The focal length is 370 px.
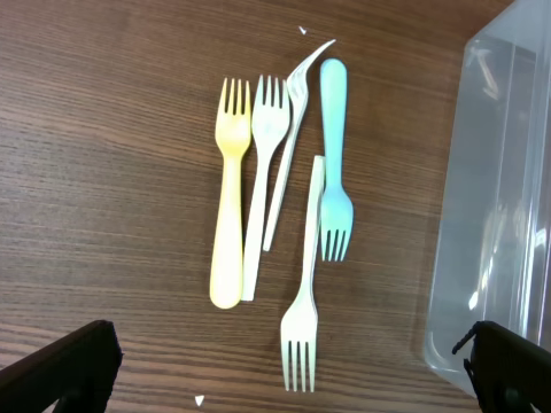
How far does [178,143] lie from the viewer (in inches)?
10.46

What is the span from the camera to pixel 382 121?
0.302 metres

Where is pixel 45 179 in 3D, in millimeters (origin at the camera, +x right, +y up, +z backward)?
(-147, 17, -246)

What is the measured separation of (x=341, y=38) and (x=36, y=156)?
240 mm

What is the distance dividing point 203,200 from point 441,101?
219 millimetres

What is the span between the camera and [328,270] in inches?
10.91

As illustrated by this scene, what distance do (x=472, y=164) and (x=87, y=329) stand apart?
0.986 ft

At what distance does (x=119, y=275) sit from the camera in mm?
248

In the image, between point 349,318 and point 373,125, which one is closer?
point 349,318

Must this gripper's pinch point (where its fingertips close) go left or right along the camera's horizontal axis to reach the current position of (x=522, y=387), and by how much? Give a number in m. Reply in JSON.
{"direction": "right", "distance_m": 0.046}

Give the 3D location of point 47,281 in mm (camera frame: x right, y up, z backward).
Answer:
(-142, -47, -239)

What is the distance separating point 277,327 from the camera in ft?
0.866

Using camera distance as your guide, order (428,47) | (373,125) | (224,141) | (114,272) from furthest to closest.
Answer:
(428,47)
(373,125)
(224,141)
(114,272)

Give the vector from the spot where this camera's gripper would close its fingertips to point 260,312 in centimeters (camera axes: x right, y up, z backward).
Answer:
(-1.5, -4.1, -16.8)

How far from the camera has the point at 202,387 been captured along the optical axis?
0.818 feet

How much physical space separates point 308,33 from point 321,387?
27.1 cm

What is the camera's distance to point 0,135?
244mm

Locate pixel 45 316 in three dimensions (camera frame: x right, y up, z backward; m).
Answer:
(-0.142, -0.068, -0.236)

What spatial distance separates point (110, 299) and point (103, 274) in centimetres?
1.7

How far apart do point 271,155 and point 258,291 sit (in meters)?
0.099

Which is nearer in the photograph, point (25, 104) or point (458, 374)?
point (25, 104)

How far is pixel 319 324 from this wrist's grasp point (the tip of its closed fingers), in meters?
0.185

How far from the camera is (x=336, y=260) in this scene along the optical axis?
10.99 inches

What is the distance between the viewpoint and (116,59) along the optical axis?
0.265 meters

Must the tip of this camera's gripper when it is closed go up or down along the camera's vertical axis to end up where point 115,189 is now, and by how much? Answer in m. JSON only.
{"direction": "up", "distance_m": 0.045}

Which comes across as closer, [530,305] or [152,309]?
[152,309]

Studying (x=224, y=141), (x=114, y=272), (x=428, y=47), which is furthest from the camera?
(x=428, y=47)
